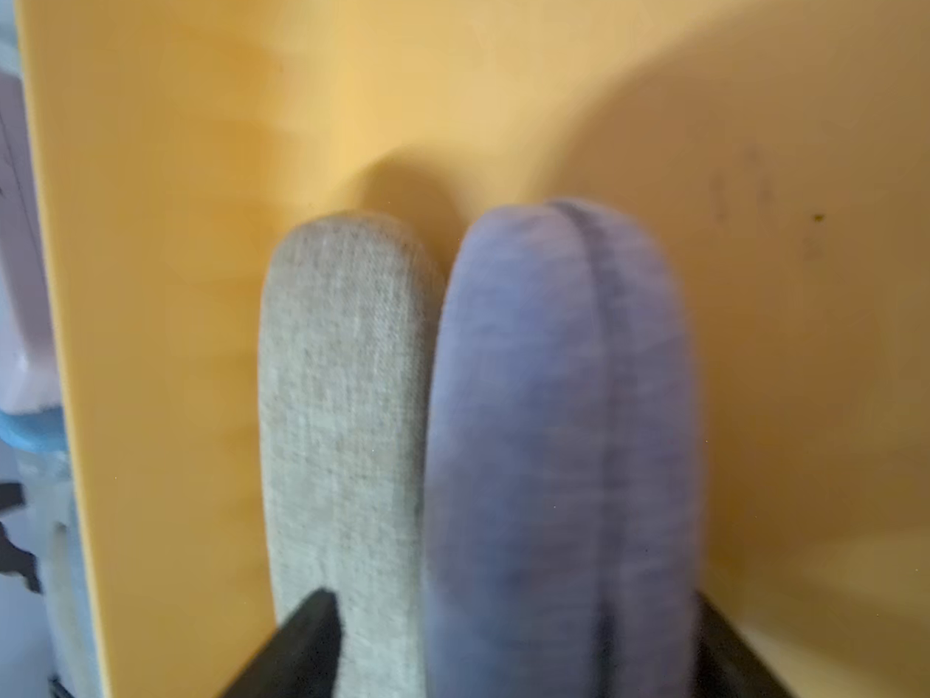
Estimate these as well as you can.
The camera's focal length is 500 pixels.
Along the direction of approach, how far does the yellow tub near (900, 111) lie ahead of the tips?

around 2.4cm

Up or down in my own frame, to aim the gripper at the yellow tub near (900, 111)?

up

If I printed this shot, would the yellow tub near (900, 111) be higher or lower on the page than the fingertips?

higher

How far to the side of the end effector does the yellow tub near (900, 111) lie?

6.3cm to the right

